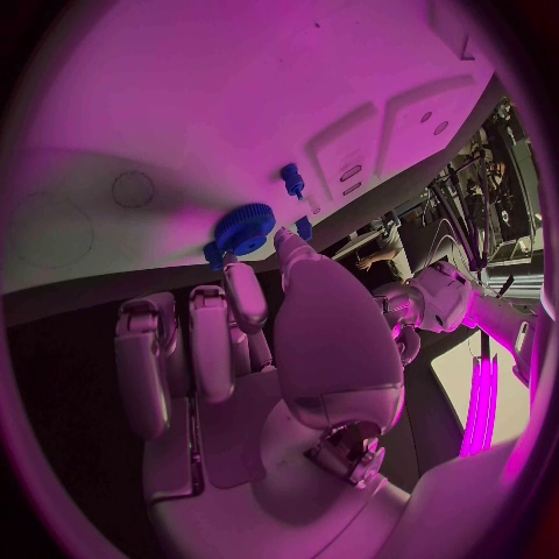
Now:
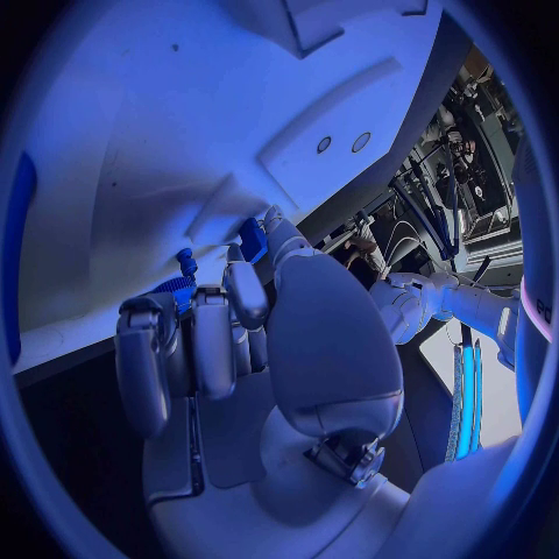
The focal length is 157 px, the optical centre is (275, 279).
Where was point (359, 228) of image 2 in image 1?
[386, 229]
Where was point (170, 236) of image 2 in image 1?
[298, 135]
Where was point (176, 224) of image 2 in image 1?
[312, 123]
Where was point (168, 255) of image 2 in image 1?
[278, 161]
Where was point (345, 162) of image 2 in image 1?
[423, 142]
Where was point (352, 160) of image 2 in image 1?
[427, 142]
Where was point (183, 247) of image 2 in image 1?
[295, 160]
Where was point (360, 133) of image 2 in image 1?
[442, 120]
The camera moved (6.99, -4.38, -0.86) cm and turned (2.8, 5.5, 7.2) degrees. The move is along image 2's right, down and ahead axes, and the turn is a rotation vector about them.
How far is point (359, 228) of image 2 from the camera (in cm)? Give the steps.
In image 1: (386, 229)
Lens distortion: too large to triangulate
Estimated depth ≈ 134.7 cm
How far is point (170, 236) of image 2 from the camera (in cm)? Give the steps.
In image 1: (298, 135)
Lens distortion: too large to triangulate
Estimated depth ≈ 9.3 cm
